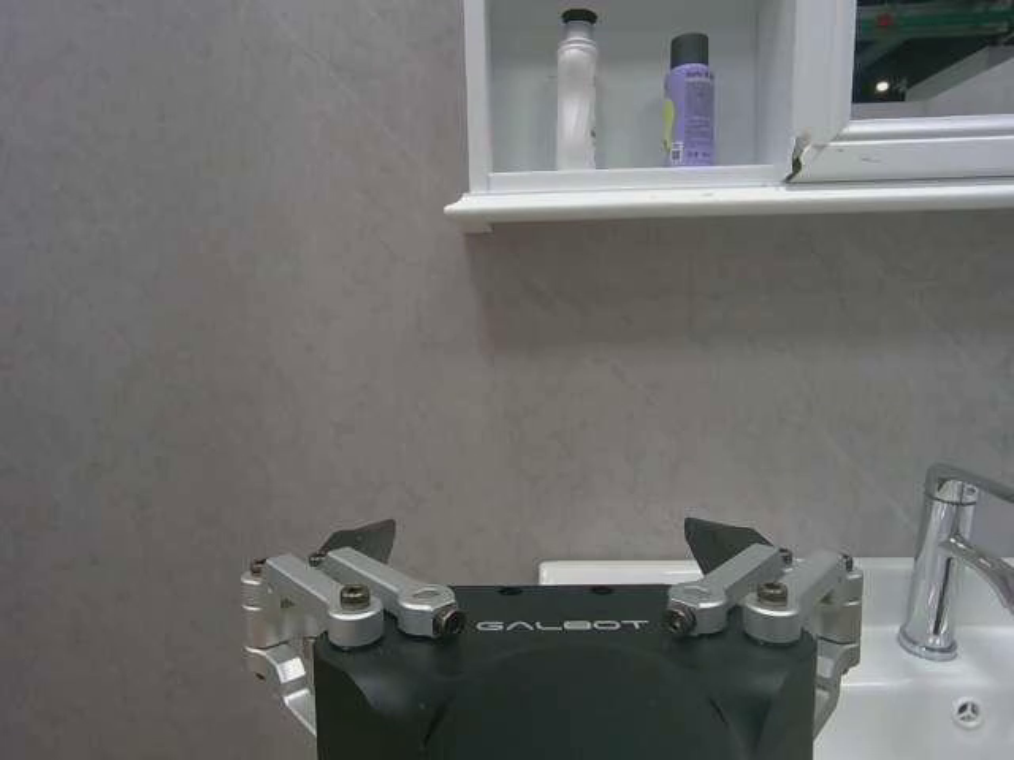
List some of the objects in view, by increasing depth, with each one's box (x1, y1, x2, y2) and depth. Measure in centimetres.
1. white wall cabinet: [447, 0, 1014, 230], 52.5 cm
2. purple bottle: [664, 33, 715, 166], 55.5 cm
3. white bottle: [556, 10, 599, 169], 56.0 cm
4. chrome faucet: [898, 464, 1014, 660], 58.1 cm
5. white sink: [540, 559, 1014, 760], 58.3 cm

